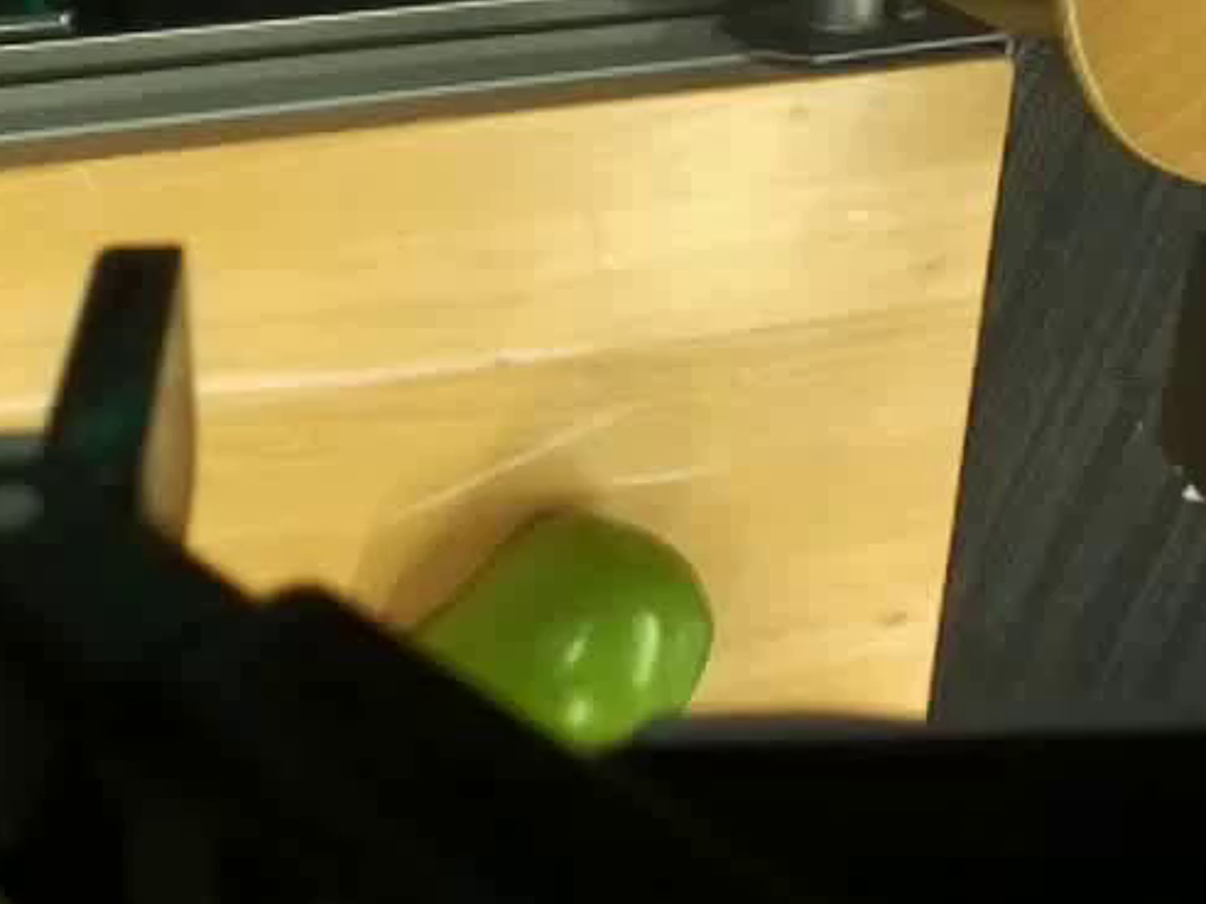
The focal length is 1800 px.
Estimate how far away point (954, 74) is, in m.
0.498
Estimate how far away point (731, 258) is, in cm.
49.6
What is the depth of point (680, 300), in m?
0.497
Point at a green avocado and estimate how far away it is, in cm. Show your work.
Location: (574, 633)
Edge pixels: (486, 561), (689, 693)
Apparent size = √((689 − 486)² + (693 − 561)²) = 242 px
Physical size ≈ 6.6 cm
Distance = focal length × physical size / apparent size = 1800 × 6.6 / 242 = 49.1 cm
